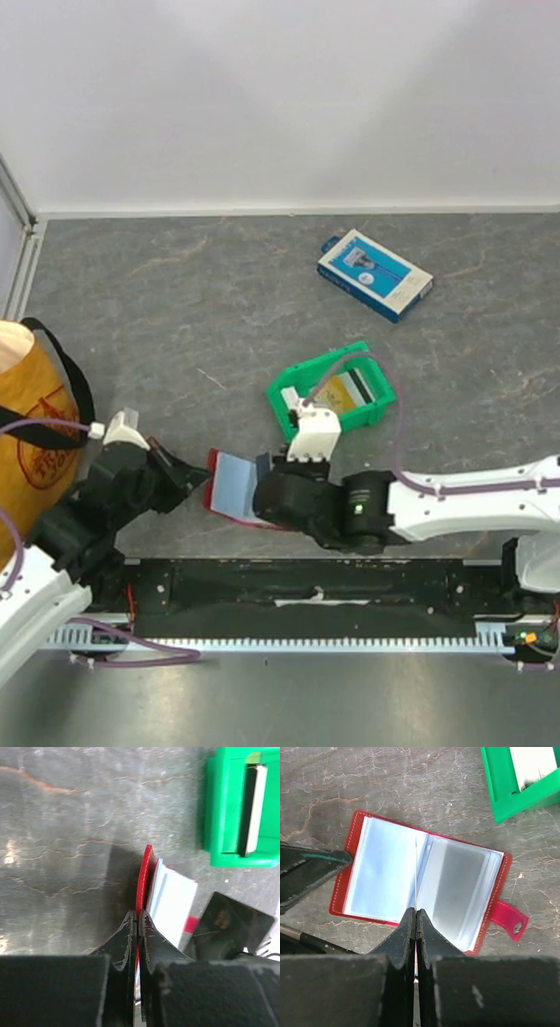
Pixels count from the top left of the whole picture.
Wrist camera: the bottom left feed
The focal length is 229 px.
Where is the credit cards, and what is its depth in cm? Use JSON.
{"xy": [251, 811], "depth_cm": 22.5}
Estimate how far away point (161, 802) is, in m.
0.208
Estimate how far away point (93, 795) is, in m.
0.156
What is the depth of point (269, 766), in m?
0.322
